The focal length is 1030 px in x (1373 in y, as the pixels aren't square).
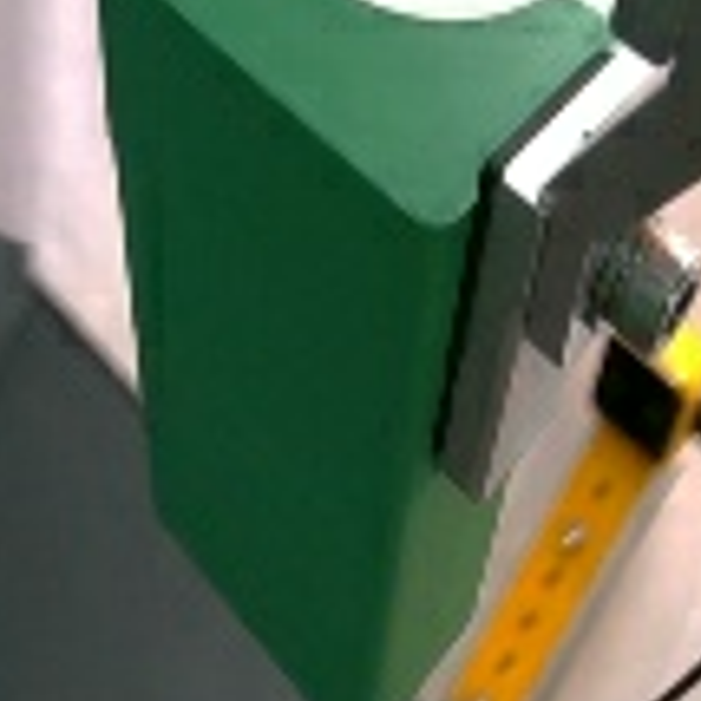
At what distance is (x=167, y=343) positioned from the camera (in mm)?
155

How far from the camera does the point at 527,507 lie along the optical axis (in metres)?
0.548

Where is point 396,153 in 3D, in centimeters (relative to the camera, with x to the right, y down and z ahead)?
(0.5, -1.5, 11.0)

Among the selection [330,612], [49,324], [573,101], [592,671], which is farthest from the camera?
[49,324]

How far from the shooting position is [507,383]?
4.57 inches

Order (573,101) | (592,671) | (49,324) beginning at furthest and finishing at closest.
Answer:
(49,324)
(592,671)
(573,101)

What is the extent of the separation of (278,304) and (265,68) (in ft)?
0.077

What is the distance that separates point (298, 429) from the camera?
0.139 m

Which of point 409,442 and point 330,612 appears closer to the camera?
point 409,442

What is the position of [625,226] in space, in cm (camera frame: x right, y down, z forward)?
(2.6, -0.9, 10.0)

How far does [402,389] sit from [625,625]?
1.488 feet

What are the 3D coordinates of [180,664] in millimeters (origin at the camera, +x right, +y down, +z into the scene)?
(-80, 111, 471)

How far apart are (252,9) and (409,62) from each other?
0.062 feet

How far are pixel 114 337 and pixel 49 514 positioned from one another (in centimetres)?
15.1

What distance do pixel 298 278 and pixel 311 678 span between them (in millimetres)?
66

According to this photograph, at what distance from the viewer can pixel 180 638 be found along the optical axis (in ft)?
1.569

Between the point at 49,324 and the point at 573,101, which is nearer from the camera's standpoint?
the point at 573,101

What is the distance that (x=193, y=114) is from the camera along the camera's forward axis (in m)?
0.125

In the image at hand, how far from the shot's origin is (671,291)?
104 millimetres

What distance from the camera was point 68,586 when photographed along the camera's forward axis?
1.601 feet

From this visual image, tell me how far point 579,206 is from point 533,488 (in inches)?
17.96

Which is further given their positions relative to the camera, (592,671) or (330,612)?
(592,671)

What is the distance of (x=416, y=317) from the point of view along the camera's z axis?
11.2cm
